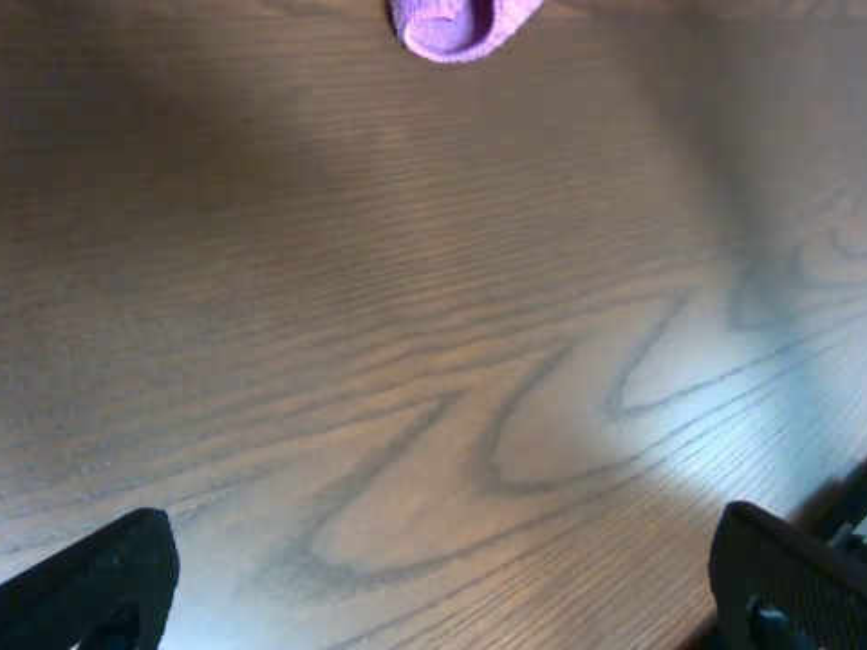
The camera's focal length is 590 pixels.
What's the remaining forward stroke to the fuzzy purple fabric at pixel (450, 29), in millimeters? 256 millimeters in the pointing direction.
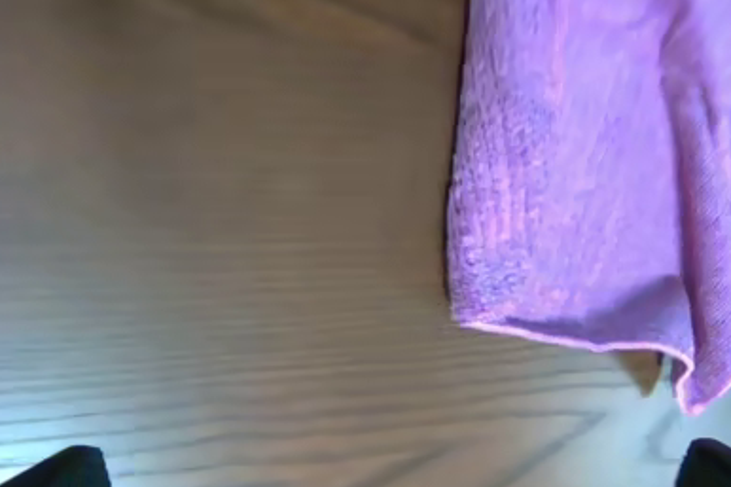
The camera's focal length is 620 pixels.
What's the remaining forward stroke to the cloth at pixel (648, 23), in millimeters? 253 millimeters in the pointing direction.
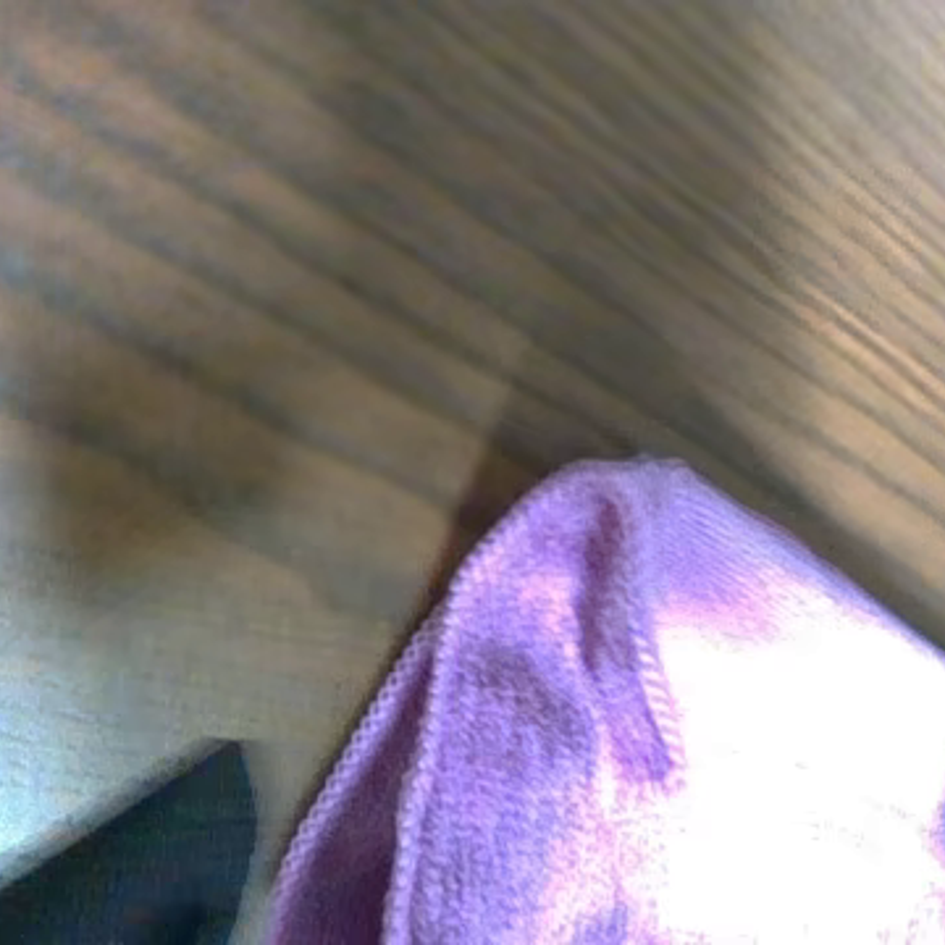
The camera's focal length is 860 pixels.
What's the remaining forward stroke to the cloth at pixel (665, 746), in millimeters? 63 millimeters in the pointing direction.
